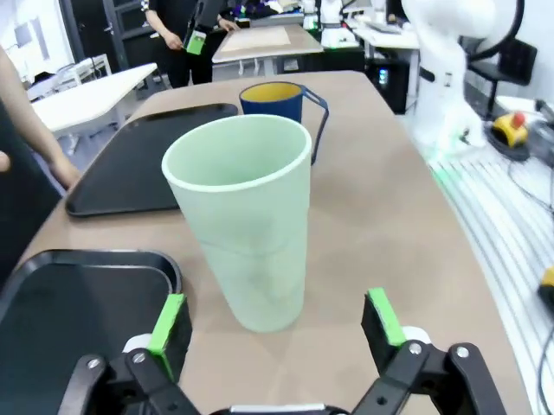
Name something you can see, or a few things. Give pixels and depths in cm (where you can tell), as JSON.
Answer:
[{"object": "dark blue mug", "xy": [277, 99]}, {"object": "pale green tumbler", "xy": [243, 225], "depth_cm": 16.3}]

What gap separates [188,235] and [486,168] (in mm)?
694

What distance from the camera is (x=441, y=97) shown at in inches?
24.47

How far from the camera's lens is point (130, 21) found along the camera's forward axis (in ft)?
12.262

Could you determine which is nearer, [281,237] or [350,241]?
[281,237]

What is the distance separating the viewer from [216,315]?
0.274 m

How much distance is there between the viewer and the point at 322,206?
377 mm

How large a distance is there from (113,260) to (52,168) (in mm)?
366

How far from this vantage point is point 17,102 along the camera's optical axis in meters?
0.420

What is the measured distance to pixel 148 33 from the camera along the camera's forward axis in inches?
153.26

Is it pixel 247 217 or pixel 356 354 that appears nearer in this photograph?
pixel 247 217

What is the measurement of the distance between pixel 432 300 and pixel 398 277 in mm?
41

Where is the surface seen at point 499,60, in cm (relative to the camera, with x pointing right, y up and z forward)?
(206.8, 141.4, 213.5)

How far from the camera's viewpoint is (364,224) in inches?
13.59

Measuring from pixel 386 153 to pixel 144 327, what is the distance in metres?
0.403

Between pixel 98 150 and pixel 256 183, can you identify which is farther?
pixel 98 150

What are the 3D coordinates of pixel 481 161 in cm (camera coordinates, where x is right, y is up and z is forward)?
(51.4, 13.0, 66.1)

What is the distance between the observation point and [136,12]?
144.25 inches
